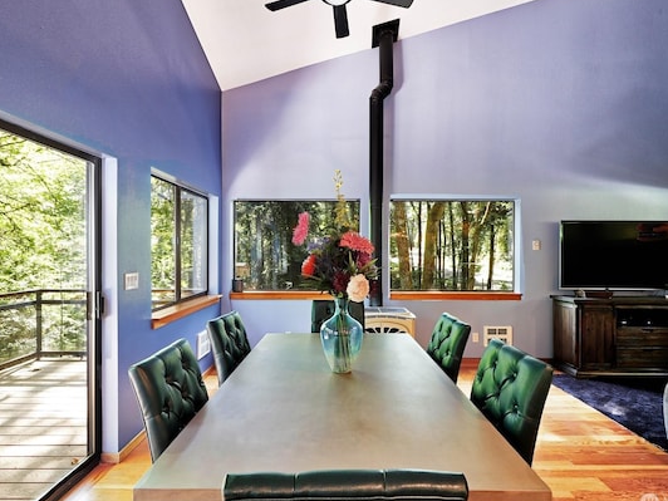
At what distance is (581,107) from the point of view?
15.6 feet

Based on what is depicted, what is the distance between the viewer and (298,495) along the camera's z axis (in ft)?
2.06

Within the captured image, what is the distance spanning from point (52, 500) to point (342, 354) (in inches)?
64.2

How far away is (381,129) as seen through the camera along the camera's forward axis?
464 centimetres

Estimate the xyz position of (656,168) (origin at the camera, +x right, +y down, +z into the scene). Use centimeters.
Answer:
(345, -87, 475)

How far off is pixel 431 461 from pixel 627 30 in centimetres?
547

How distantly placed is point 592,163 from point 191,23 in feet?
13.8

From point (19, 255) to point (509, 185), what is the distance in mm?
4371

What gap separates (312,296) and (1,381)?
9.98 feet

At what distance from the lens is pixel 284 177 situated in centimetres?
483

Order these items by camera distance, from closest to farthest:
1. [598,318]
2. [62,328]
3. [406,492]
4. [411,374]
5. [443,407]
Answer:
[406,492] → [443,407] → [411,374] → [62,328] → [598,318]

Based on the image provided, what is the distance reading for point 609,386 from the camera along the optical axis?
162 inches

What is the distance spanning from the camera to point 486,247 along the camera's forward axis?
4921 mm

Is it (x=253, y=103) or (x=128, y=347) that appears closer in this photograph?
(x=128, y=347)

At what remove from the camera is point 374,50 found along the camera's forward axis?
4.77 m

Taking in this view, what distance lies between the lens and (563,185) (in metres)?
4.74

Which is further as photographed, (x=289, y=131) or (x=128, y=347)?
(x=289, y=131)

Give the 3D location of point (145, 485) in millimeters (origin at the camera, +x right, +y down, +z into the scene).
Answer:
(-408, 508, 942)

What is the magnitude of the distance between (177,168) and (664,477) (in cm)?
380

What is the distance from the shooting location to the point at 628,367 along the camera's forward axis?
430cm

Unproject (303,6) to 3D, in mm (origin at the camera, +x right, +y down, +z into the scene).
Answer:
(-263, -2081, 3795)

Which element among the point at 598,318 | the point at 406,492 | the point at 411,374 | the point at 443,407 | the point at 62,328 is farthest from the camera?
the point at 598,318

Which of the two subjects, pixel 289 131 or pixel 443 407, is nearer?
pixel 443 407
